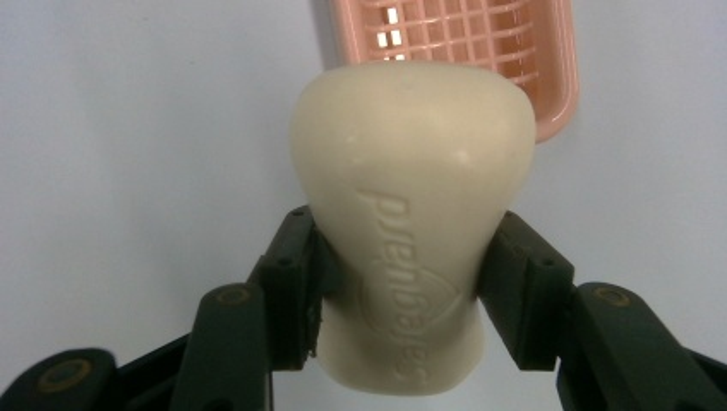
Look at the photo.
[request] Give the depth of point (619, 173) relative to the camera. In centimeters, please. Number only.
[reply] 18.1
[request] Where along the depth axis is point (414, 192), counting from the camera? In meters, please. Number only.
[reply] 0.074
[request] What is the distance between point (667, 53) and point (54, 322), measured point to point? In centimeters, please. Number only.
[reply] 31.1
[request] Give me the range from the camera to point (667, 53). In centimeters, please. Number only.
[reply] 17.4
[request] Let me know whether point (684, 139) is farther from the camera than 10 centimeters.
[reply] Yep
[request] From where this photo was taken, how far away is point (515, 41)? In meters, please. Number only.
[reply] 0.163
